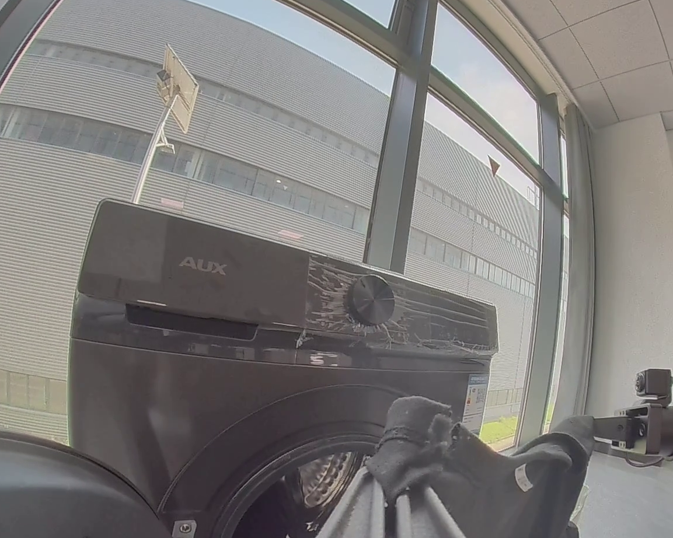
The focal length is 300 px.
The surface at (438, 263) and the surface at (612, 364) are 1.74 m apart.
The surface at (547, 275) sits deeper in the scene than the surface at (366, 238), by 0.65 m.
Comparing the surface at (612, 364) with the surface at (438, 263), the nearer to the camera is the surface at (438, 263).
